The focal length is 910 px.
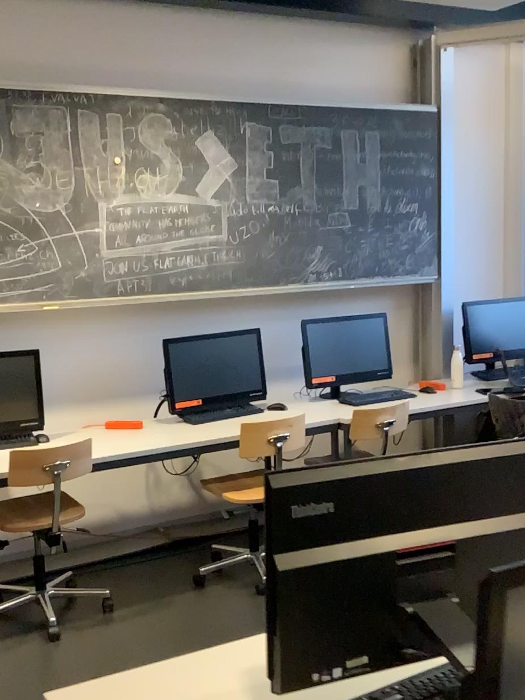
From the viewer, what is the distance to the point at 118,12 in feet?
15.6

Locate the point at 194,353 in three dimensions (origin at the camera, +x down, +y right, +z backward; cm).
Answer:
(2, -35, -470)

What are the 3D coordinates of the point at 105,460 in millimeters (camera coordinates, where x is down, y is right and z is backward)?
(497, -708, -4062)

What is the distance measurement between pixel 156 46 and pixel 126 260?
1.19 metres

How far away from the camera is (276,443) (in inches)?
165

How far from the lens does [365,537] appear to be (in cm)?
155

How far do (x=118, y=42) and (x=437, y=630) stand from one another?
396 cm

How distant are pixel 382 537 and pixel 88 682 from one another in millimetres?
670

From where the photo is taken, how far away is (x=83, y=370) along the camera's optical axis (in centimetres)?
481

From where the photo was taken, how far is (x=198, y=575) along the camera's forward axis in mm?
4441

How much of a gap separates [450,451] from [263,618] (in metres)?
0.45

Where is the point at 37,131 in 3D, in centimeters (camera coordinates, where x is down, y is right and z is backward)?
(-103, -107, -435)

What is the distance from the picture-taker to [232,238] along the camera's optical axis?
496cm

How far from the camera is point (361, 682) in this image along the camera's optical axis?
1.64 metres

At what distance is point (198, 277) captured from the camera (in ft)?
15.9

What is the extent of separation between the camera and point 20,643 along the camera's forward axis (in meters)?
3.66
